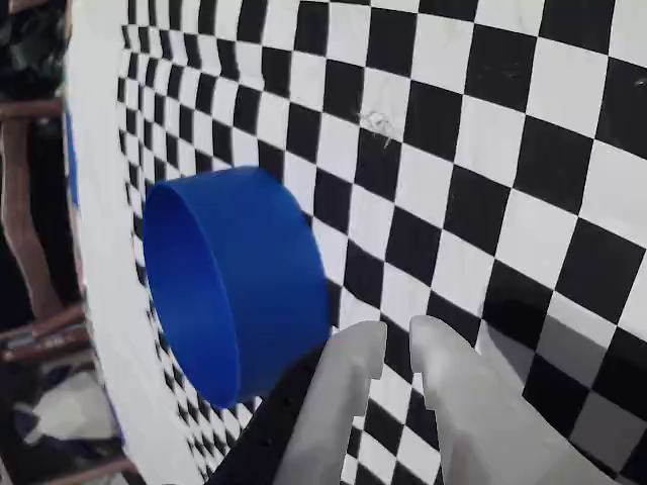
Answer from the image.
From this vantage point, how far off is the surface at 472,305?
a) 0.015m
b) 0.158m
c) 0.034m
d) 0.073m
b
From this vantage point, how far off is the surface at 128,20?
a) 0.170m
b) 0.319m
b
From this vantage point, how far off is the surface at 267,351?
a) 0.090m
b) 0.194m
b
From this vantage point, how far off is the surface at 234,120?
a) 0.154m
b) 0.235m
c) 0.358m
b
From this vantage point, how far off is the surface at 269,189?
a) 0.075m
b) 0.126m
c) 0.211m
c
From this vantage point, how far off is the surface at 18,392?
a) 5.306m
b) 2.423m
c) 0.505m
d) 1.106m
d
